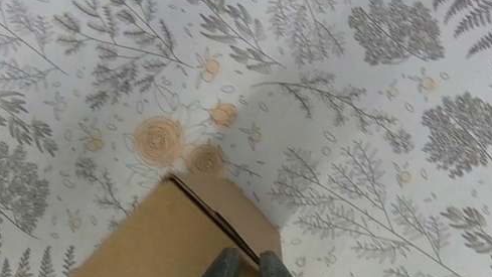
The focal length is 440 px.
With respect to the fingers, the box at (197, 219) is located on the left.
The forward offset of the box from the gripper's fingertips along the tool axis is 0.013 meters.
